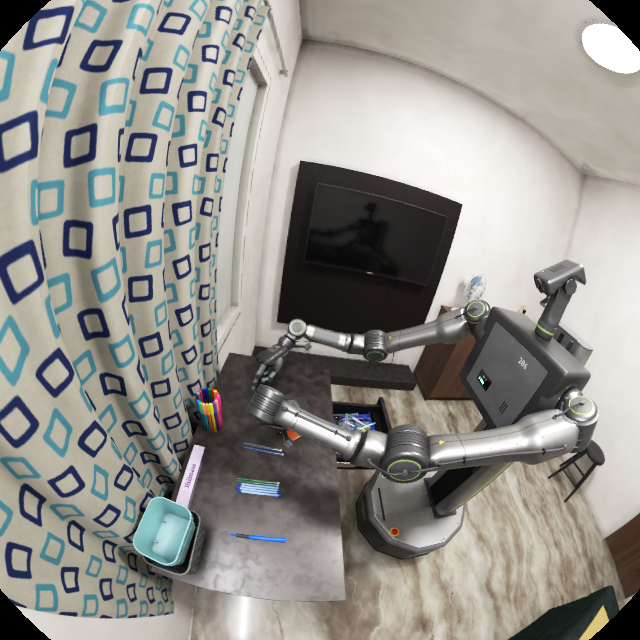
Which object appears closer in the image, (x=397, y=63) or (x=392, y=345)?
(x=392, y=345)

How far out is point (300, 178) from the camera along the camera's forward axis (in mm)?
1501

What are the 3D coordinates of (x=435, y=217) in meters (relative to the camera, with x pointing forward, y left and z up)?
(1.559, -0.820, 0.727)

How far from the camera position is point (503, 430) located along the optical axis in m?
0.400

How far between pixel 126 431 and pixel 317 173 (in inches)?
66.29

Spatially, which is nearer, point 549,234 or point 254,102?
point 254,102

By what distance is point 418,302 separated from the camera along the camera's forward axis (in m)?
1.953

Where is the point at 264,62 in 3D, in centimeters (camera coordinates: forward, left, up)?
(64.3, 23.3, 108.3)

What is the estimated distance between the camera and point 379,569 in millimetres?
805

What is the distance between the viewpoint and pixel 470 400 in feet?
6.964

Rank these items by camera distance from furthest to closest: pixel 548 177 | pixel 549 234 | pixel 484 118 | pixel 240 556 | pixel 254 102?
pixel 549 234
pixel 548 177
pixel 484 118
pixel 254 102
pixel 240 556

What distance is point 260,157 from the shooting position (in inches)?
43.91

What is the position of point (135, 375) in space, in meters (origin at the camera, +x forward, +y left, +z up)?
(0.344, 0.316, -0.095)

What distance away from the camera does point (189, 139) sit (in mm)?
366

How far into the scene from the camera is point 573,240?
64.06 inches

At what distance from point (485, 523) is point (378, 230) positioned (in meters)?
2.136

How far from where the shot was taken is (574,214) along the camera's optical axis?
1534 mm

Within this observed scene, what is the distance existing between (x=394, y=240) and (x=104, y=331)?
170.4 cm

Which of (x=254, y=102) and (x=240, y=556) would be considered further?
(x=254, y=102)

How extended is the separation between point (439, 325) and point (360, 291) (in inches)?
42.93

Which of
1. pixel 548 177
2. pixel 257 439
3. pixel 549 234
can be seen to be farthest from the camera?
pixel 549 234

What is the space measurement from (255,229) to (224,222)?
0.459m

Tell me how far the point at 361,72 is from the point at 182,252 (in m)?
1.834
